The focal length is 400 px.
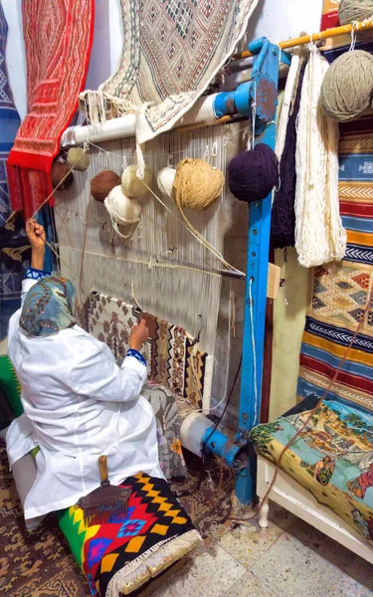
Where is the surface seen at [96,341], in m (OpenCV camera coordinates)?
(-0.32, 0.16, 1.45)

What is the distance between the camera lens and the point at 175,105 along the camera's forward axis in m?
1.40

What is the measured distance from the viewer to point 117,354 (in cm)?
220

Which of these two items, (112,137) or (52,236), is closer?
(112,137)

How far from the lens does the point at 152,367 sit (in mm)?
2002

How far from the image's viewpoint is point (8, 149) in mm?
2826

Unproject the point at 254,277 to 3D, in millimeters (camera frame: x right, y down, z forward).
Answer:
(245, -77, 1456)

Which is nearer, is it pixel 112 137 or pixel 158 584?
pixel 158 584

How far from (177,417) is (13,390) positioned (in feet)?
3.33

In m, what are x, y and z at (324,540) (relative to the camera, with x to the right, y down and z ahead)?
(0.56, 0.98, 1.62)

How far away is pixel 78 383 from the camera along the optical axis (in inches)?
54.4

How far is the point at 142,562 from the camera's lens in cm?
121

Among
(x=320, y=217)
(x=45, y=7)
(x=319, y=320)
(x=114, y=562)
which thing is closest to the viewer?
(x=114, y=562)

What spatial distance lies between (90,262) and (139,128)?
1.07 m

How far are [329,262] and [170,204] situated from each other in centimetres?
69

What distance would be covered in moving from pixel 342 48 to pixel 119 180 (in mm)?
1035

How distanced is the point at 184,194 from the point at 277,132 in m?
0.42

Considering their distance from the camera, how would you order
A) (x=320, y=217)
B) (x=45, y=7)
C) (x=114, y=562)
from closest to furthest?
(x=114, y=562) → (x=320, y=217) → (x=45, y=7)

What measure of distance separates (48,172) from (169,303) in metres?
1.02

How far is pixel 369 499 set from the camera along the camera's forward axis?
1227 millimetres

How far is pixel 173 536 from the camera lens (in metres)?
1.29

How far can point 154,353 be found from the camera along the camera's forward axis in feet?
6.41

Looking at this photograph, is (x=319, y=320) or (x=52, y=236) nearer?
(x=319, y=320)
